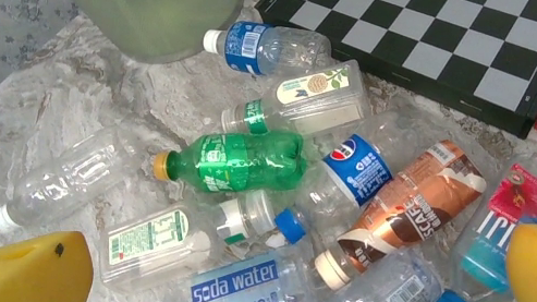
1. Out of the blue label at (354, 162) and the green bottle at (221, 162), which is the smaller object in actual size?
blue label
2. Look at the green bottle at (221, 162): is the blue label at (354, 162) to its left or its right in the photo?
right
